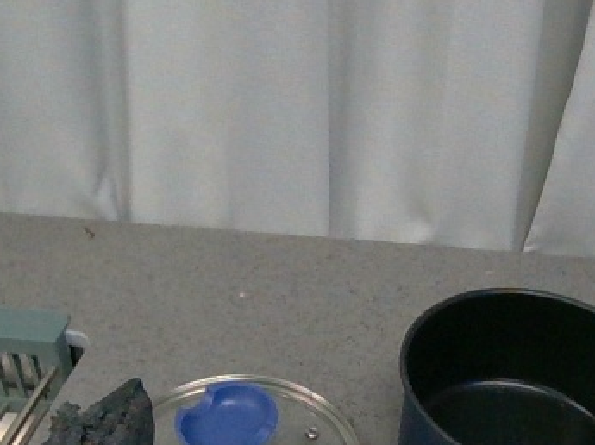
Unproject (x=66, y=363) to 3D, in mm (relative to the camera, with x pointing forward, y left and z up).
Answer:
(578, 188, -116)

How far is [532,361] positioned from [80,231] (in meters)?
0.461

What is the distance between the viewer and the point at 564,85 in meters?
0.604

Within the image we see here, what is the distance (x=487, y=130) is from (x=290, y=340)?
25.8 cm

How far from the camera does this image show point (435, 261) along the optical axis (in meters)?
0.668

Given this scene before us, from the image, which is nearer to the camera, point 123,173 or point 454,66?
point 454,66

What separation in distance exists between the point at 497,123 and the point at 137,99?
0.332 metres

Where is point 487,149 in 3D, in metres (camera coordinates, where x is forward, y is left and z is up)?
(0.627, -0.175, 0.067)

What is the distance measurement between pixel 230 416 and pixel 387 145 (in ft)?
1.088

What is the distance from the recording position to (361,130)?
25.91 inches

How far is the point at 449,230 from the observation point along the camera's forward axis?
0.683m

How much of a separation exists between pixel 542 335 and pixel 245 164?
331 mm

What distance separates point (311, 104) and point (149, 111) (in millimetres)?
154

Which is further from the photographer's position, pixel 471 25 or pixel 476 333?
pixel 471 25

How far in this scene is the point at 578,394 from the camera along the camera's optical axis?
1.546 feet

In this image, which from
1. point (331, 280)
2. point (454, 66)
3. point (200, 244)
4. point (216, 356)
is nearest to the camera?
point (216, 356)

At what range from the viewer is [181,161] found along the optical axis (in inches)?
27.21

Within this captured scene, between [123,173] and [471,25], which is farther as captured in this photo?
[123,173]

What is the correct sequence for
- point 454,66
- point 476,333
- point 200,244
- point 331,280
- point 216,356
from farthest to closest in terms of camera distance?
point 200,244, point 331,280, point 454,66, point 216,356, point 476,333

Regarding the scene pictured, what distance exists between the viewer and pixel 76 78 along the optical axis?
0.670 metres

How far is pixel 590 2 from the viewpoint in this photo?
1.847 ft

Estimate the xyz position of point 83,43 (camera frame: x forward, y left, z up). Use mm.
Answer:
(657, 190, 159)

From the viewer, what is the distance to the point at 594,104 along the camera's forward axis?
1.928 feet
